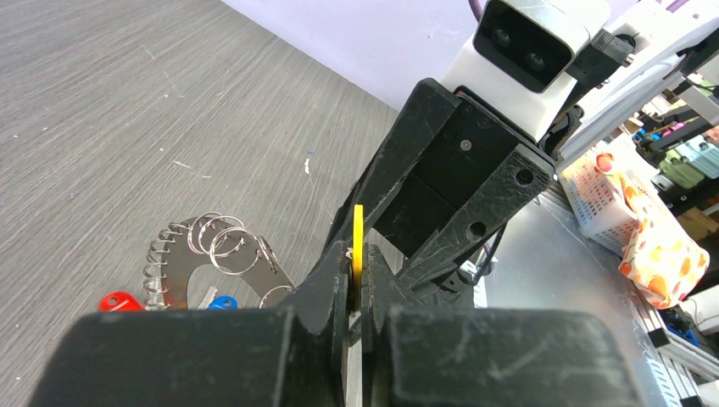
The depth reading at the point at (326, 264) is 0.112 metres.
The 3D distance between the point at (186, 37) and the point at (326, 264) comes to 0.519 metres.
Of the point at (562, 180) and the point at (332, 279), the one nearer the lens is the point at (332, 279).
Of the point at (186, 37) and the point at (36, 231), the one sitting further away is the point at (186, 37).
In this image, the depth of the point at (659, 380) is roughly 0.567 metres.
